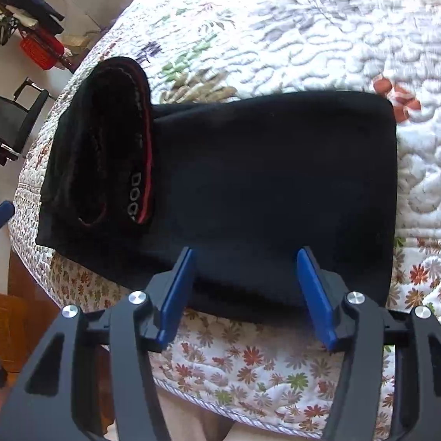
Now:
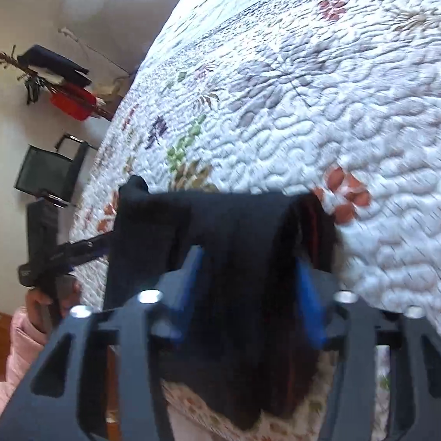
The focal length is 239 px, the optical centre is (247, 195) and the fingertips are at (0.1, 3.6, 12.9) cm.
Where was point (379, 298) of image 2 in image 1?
[440, 195]
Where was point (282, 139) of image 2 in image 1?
[319, 51]
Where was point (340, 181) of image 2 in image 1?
[389, 89]
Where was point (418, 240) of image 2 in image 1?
out of view
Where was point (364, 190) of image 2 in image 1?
[414, 97]
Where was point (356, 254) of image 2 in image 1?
[415, 151]
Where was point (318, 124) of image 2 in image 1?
[358, 45]
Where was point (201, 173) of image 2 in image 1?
[211, 79]
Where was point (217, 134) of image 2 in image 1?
[235, 46]
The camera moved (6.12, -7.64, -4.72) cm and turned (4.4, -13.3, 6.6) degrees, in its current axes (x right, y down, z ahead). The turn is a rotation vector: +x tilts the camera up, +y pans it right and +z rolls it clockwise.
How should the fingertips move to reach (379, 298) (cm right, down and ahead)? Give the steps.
Match in image 1: (440, 195)
Lens distortion: too large to triangulate
Estimated depth ≈ 13.1 cm
Right of the camera ≈ 8.9 cm
Down from the camera ≈ 7.0 cm
Offset = (right, down, depth) - fingertips = (8.9, 7.0, 13.1) - (0.1, 3.6, 12.9) = (8.8, 3.4, 0.2) cm
If I closed now, would that point be between the fingertips? no
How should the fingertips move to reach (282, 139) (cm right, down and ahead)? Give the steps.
Match in image 1: (319, 51)
Lens distortion: too large to triangulate
Estimated depth ≈ 22.6 cm
Right of the camera ≈ 3.5 cm
Down from the camera ≈ -5.4 cm
Offset = (right, down, depth) - fingertips = (3.5, -5.4, 22.6) - (0.1, 3.6, 12.9) = (3.4, -9.0, 9.7) cm
If I closed now, would that point be between the fingertips? no
